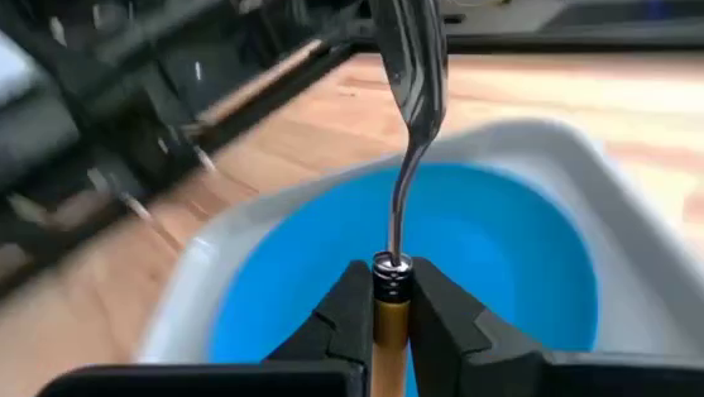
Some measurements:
Q1. For this image, is the small silver-bowled spoon seen at (422, 100) less than 2 inches away from the camera?
A1. no

Q2. Distance of the spot at pixel (426, 247) from the lens?
A2. 12 inches

Q3. Which of the spot at pixel (422, 316) and the spot at pixel (359, 181) is the camera farther from?
A3. the spot at pixel (359, 181)

Q4. Give the depth of the spot at pixel (573, 256) relative to the camera.
A4. 9 inches

Q5. Check which of the spot at pixel (137, 180) and the spot at pixel (336, 4) is farther from the camera.
A5. the spot at pixel (336, 4)

Q6. How far is the spot at pixel (13, 243) from me, looking through this camera?
A6. 18 inches

